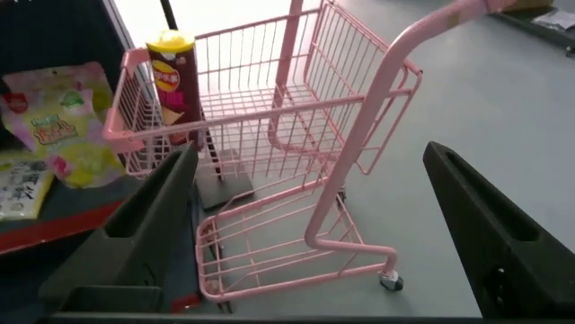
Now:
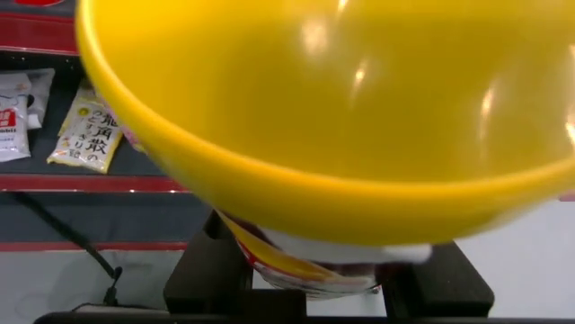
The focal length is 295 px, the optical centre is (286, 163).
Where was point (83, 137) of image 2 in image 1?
[4, 189]
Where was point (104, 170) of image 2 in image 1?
[33, 216]
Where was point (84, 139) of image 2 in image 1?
[6, 191]
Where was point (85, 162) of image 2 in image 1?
[8, 214]
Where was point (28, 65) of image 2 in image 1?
out of view
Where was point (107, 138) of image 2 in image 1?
[34, 183]
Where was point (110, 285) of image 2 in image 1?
out of view
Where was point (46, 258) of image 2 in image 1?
out of view
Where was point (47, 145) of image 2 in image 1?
out of view
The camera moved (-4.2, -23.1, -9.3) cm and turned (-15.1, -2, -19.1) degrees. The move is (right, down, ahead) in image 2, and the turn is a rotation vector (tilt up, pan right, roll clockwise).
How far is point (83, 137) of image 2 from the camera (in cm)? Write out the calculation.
In image 1: (4, 189)
Lens distortion: small
Without the rotation = (4, 189) rotated by (15.1, 2, 19.1) degrees = (29, 17)
Parallax in y = 17 - 137 = -120 px
Pixels from centre = 17 - 163 = -146 px
Depth = (focal length * move down - pixels from centre * move ahead) / parallax = (295 * (-23.1) - (-146) * (-9.3)) / (-120) = (-6814.5 - 1357.8) / (-120) = -8172.3 / (-120) = 68.1 cm
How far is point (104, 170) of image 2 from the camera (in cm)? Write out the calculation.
In image 1: (33, 216)
Lens distortion: small
Without the rotation = (33, 216) rotated by (15.1, 2, 19.1) degrees = (54, 55)
Parallax in y = 55 - 170 = -115 px
Pixels from centre = 55 - 163 = -108 px
Depth = (focal length * move down - pixels from centre * move ahead) / parallax = (295 * (-23.1) - (-108) * (-9.3)) / (-115) = (-6814.5 - 1004.4) / (-115) = -7818.9 / (-115) = 68.0 cm
